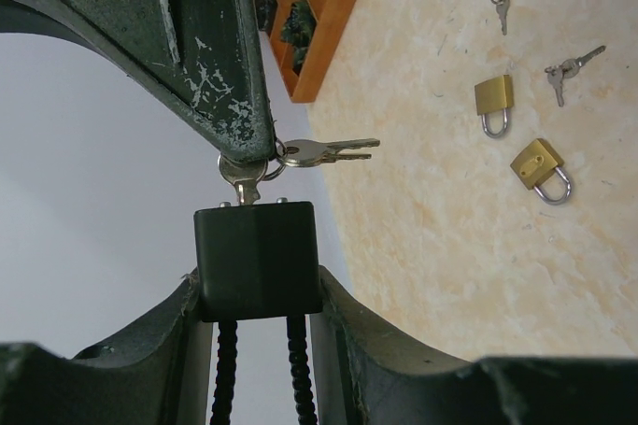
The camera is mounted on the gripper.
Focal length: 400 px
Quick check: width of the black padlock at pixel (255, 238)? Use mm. 32
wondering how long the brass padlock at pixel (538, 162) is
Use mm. 57
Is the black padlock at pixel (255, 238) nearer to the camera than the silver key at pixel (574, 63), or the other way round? black padlock
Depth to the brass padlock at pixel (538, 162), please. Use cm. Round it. 36
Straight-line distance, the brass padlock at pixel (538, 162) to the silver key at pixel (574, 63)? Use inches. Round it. 3
